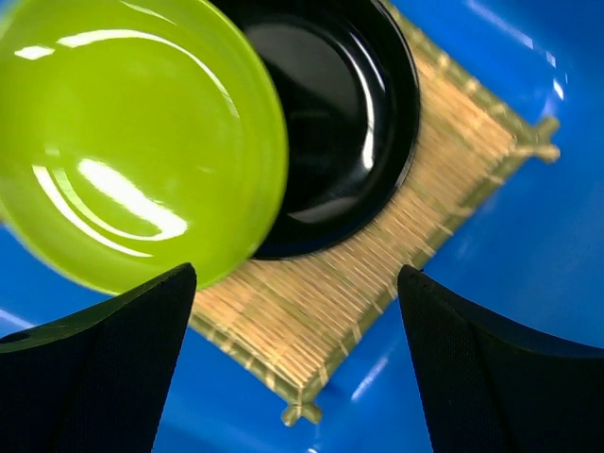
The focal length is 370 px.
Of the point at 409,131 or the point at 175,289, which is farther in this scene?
the point at 409,131

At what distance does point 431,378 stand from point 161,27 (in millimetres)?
180

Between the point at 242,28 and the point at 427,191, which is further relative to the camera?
the point at 427,191

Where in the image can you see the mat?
(377, 274)

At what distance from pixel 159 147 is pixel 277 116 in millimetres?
63

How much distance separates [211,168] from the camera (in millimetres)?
185

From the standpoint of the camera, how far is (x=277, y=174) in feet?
0.573

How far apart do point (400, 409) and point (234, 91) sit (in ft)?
0.728

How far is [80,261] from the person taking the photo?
7.45 inches

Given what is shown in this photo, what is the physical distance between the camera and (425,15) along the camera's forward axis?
19.7 cm

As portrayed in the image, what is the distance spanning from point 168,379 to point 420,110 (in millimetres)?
173

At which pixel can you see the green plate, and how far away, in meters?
(132, 142), 0.183 meters

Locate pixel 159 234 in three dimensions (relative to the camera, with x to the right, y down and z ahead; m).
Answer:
(-0.078, 0.006, 0.192)

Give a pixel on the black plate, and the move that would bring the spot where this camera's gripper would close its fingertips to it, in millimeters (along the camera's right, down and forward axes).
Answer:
(340, 123), offset (22, -75, 55)

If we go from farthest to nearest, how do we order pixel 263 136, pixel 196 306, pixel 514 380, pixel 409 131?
pixel 196 306 > pixel 409 131 > pixel 263 136 > pixel 514 380

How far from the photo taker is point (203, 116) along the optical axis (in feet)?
0.590

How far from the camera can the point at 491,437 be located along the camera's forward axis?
2.94 inches

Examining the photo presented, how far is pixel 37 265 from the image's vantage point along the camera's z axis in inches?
8.79

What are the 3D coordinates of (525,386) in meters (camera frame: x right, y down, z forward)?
(0.036, 0.027, 0.062)

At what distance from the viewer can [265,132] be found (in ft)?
0.568
